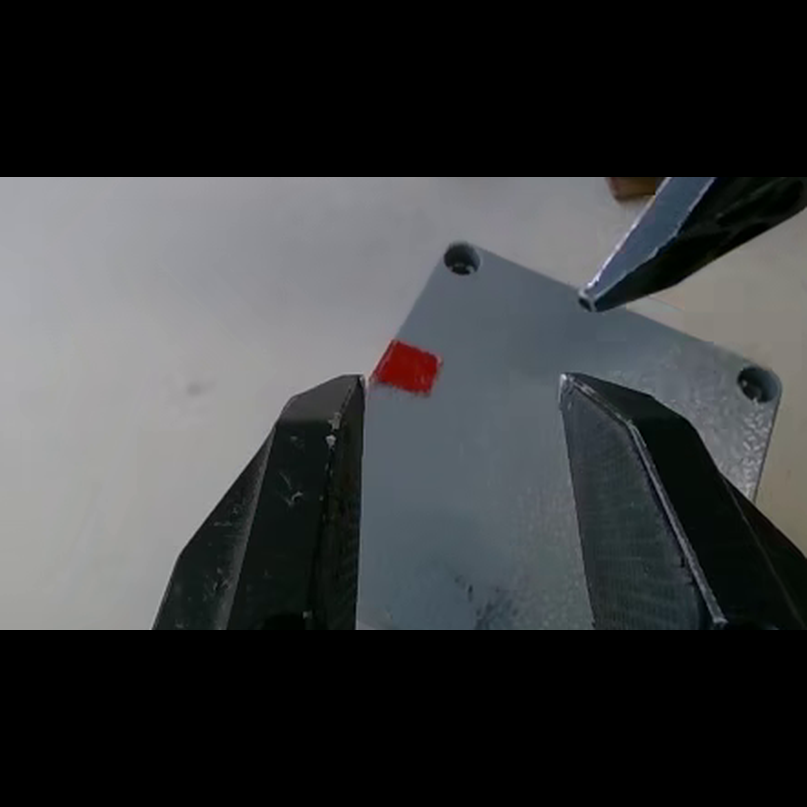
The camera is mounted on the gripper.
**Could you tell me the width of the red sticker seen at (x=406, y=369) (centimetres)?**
1.1 centimetres.

